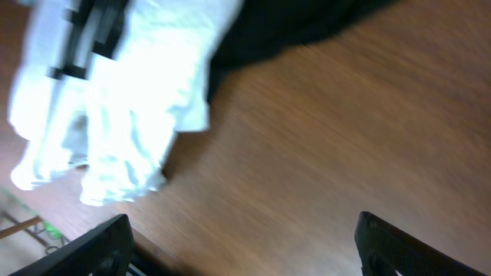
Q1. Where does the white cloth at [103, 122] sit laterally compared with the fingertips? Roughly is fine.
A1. left by 13 cm

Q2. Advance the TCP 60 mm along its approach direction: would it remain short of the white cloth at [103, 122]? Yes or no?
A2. yes

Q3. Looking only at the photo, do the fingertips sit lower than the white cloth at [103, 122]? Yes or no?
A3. yes

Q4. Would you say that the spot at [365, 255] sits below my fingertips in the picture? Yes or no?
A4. yes

